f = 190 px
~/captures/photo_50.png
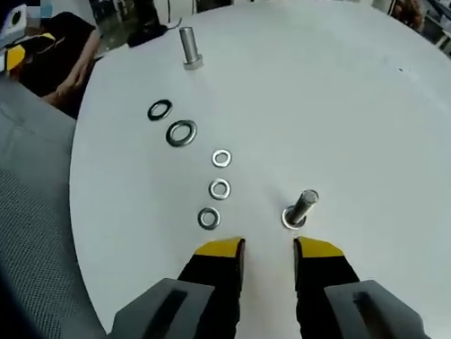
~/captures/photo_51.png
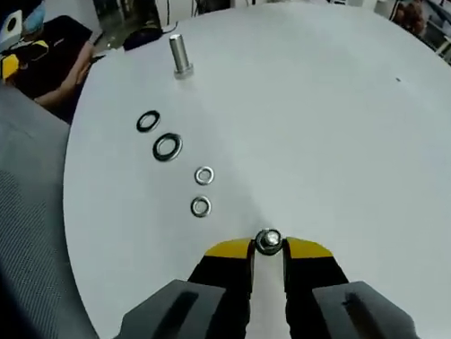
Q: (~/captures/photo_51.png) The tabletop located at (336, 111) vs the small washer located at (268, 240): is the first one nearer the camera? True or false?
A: false
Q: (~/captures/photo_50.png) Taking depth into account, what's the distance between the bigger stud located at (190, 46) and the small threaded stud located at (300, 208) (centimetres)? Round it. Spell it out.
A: twenty-six centimetres
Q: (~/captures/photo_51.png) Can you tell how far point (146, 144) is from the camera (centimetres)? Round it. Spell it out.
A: twenty-two centimetres
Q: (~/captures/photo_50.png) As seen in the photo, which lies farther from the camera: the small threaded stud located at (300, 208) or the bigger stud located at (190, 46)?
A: the bigger stud
